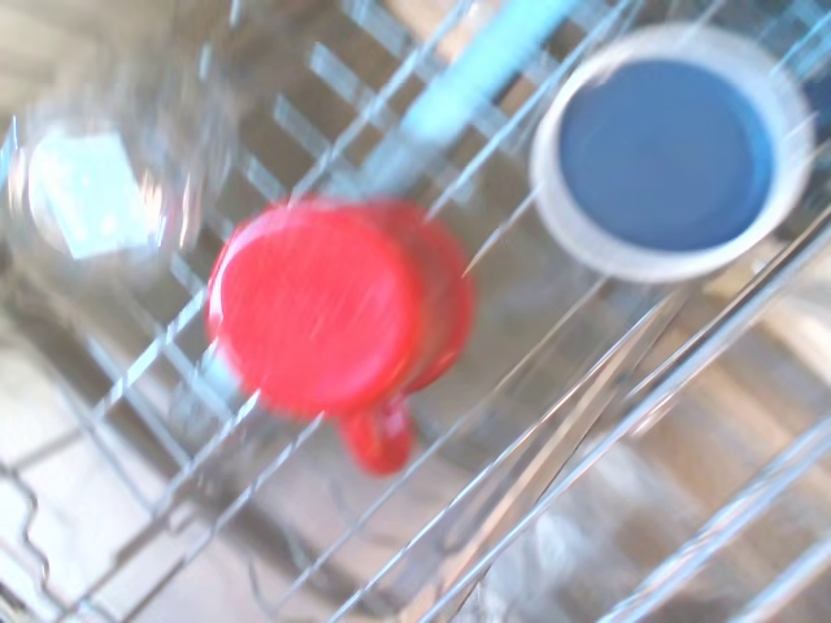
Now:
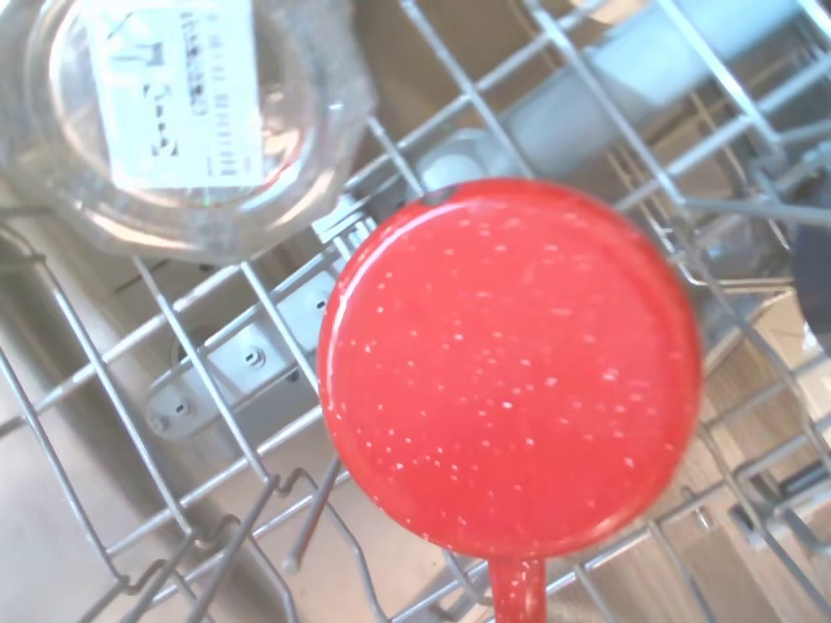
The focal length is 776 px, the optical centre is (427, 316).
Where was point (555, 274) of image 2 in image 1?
[316, 260]
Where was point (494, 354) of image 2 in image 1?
[294, 312]
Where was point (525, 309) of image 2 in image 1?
[305, 283]
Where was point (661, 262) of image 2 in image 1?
[376, 241]
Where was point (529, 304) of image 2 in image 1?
[307, 279]
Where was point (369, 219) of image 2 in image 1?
hidden
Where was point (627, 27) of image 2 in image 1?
[418, 98]
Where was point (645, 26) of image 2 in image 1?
[427, 95]
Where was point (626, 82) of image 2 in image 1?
[421, 135]
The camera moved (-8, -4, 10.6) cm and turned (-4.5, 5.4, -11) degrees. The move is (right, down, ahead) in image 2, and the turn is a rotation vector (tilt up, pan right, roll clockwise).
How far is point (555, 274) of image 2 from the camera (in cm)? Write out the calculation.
In image 1: (316, 260)
Lens distortion: small
Without the rotation = (316, 260) rotated by (4.5, -5.4, 11) degrees = (258, 169)
Parallax in x = 258 - 555 = -297 px
Pixels from centre = 258 - 427 = -169 px
Depth = (focal length * move right - pixels from centre * move ahead) / parallax = (776 * (-8) - (-169) * 10.6) / (-297) = (-6208 - (-1791.4)) / (-297) = -4416.6 / (-297) = 14.9 cm
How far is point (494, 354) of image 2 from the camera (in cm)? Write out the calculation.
In image 1: (294, 312)
Lens distortion: small
Without the rotation = (294, 312) rotated by (4.5, -5.4, 11) degrees = (226, 217)
Parallax in x = 226 - 494 = -268 px
Pixels from centre = 226 - 427 = -201 px
Depth = (focal length * move right - pixels from centre * move ahead) / parallax = (776 * (-8) - (-201) * 10.6) / (-268) = (-6208 - (-2130.6)) / (-268) = -4077.4 / (-268) = 15.2 cm
